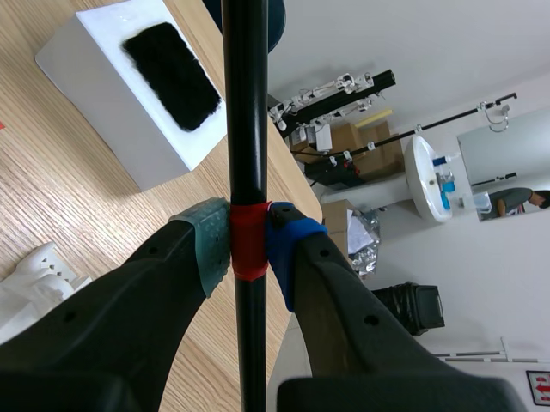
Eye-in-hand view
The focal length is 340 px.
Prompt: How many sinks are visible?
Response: There is one sink.

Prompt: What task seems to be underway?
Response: Gripping a black rod

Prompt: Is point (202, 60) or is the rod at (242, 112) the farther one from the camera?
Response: point (202, 60)

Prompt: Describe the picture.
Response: A gripper with teal and blue fingertips holds a black rod at a red band, above a wooden surface with a white box, with a sink and mirror in the background.

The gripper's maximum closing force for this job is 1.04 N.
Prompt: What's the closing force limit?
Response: 1.04 N

